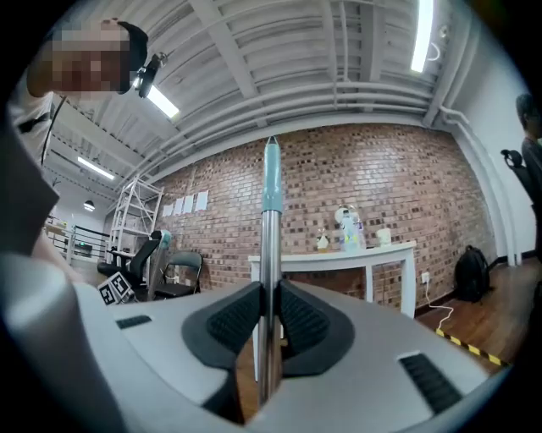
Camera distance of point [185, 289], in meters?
0.969 meters

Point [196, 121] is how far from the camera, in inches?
72.4 inches

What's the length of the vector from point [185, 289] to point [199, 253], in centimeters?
43.8 centimeters

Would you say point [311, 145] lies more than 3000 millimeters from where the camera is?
no

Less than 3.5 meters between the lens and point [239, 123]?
yes

